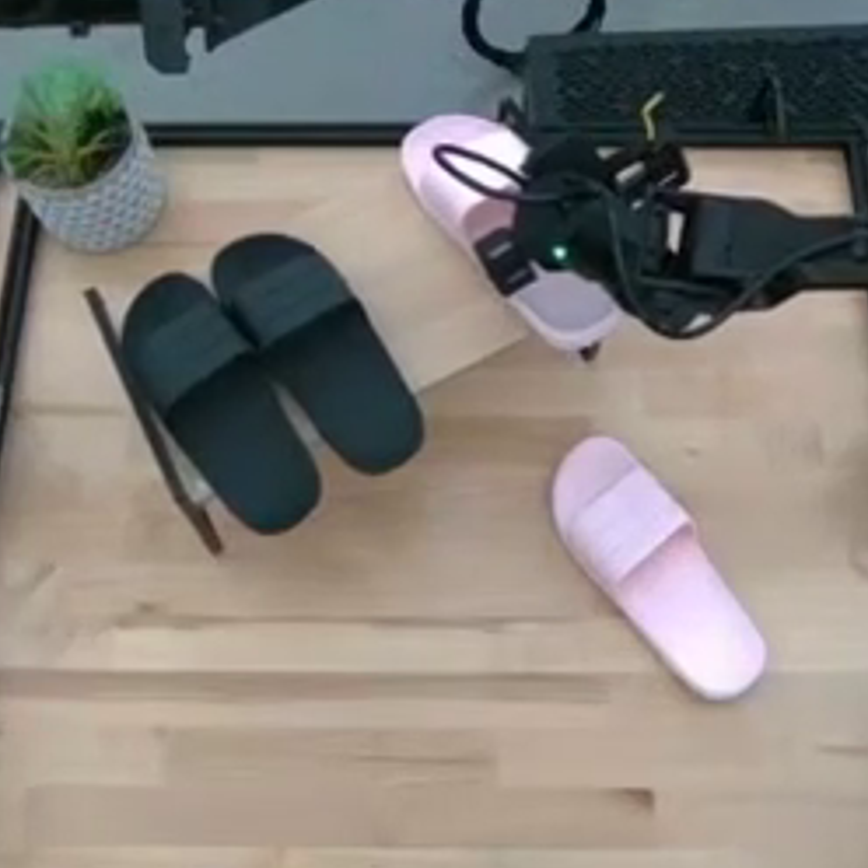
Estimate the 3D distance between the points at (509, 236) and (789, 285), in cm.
22.5
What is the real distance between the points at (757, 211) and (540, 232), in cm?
14.4
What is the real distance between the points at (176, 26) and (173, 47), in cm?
1.1
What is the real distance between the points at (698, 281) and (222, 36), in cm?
34.8
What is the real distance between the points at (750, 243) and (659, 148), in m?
0.16
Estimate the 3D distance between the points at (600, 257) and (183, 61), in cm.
32.1
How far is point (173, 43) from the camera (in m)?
0.56
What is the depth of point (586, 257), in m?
0.76
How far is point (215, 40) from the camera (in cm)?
61.5
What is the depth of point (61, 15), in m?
0.62
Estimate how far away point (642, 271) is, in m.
0.76
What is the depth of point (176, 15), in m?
0.56
